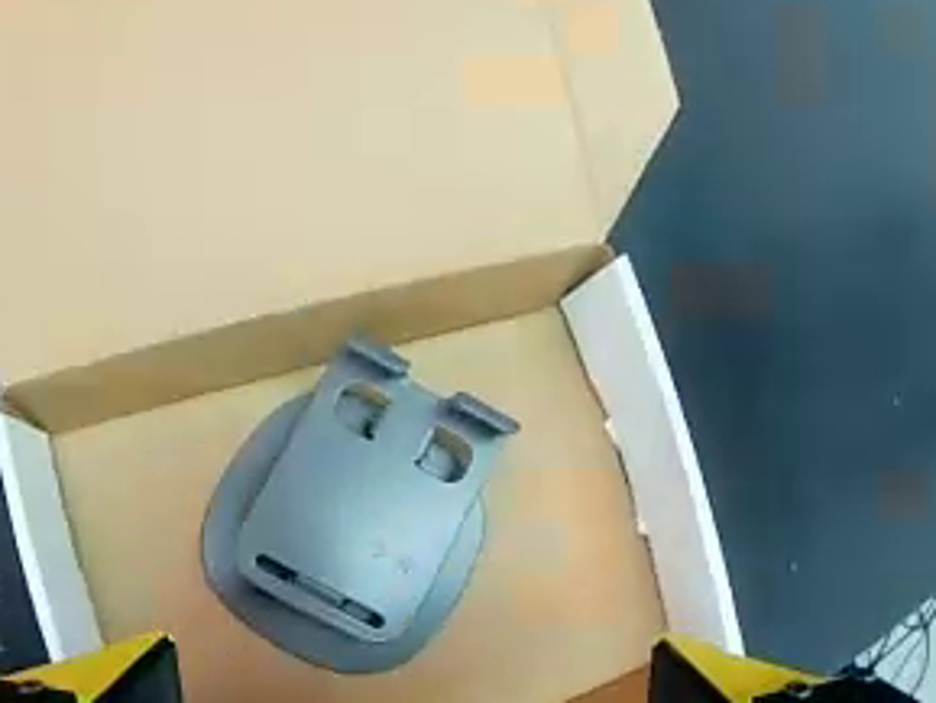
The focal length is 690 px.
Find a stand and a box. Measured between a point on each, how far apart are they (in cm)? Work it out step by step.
Stand: pixel (354, 532), depth: about 19.5 cm
Box: pixel (652, 448), depth: about 20.9 cm
Difference in the image plane: about 9.6 cm
Depth difference = 20.9 - 19.5 = 1.4 cm
Straight-line distance = sqrt(difference in the image plane^2 + depth difference^2) = sqrt(9.6^2 + 1.4^2) = 9.7 cm
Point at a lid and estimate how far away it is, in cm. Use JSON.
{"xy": [251, 59], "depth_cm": 17.2}
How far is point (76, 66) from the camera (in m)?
0.158
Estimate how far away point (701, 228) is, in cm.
26.1
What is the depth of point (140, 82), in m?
0.164
